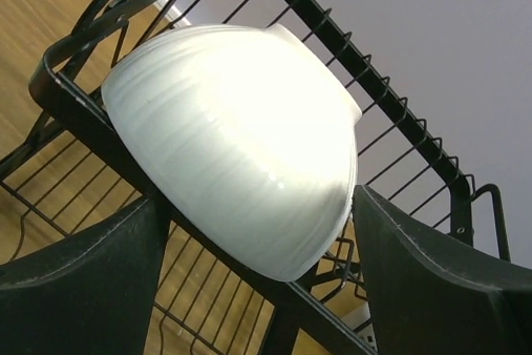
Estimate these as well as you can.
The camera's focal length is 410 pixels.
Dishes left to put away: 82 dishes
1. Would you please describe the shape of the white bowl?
It is rounded, with curved sides.
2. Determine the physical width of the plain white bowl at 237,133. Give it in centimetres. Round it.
9 cm.
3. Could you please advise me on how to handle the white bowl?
Grip it gently but securely by its edge, and take care not to knock it against the metal rack.
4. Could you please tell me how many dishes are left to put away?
There are 82 dishes left to put away.
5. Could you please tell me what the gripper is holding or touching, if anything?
Apparently a white bowl
